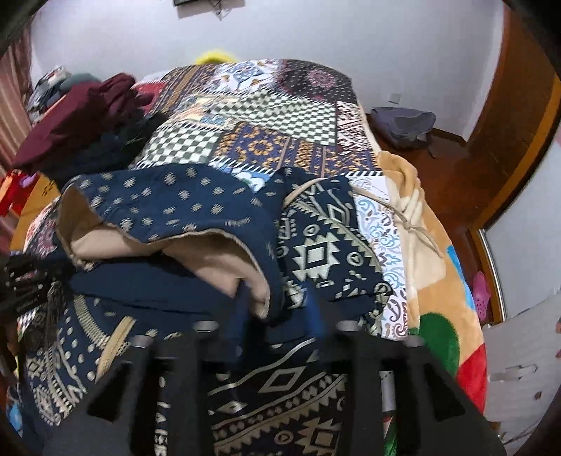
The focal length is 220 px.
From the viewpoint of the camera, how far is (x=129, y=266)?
0.193 meters

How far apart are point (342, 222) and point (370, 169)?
5.26 inches

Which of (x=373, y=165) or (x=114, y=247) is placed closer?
(x=114, y=247)

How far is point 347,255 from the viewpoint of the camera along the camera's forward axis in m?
0.141

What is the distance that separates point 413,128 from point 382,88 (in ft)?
1.238

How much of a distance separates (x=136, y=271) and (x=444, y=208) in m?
1.324

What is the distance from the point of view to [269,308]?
0.121 m

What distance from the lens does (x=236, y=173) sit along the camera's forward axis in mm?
327

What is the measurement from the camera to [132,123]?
328 millimetres

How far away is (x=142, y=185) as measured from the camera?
17.1 centimetres

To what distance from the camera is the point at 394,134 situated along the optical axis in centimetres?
106.0

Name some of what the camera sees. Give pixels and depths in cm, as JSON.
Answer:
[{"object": "patchwork bedspread", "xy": [267, 119], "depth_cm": 42.5}, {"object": "plush blanket", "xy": [435, 260], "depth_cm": 20.5}]

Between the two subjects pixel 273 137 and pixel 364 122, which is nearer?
pixel 273 137

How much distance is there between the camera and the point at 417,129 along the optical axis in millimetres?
1028

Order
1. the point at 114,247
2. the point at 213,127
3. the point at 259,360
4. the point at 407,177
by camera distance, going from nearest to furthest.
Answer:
1. the point at 259,360
2. the point at 114,247
3. the point at 407,177
4. the point at 213,127

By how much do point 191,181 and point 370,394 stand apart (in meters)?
0.203

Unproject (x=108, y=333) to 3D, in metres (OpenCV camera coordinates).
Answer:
(-0.150, 0.091, 0.137)

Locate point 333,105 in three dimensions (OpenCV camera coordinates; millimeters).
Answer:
(157, -337, 486)
